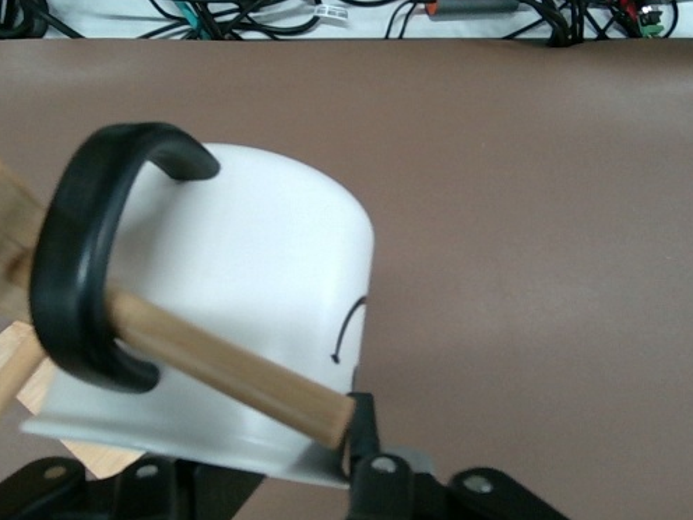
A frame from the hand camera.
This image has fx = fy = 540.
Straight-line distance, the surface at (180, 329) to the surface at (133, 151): 36 mm.
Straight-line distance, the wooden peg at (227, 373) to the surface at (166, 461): 28 mm.
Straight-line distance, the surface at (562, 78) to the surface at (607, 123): 65 mm.
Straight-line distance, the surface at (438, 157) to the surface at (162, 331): 430 mm.
